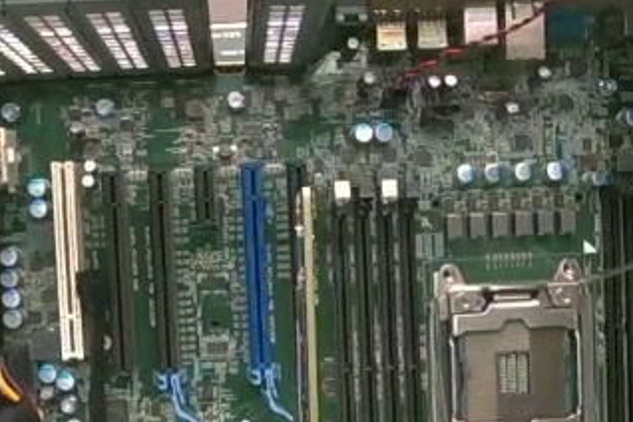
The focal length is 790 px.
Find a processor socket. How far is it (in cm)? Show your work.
Pixel: (512, 345)
Edge pixels: (434, 375), (591, 370)
Span in the image = sqrt((591 - 434)^2 + (375 - 370)^2) = 157 px
Actual span ≈ 7.4 cm
Distance = focal length * actual span / span in the image = 790 * 7.4 / 157 = 37.2 cm
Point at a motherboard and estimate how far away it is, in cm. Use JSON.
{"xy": [490, 206], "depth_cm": 36.0}
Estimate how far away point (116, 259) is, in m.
0.346
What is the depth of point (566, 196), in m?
0.361
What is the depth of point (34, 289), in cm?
35.3
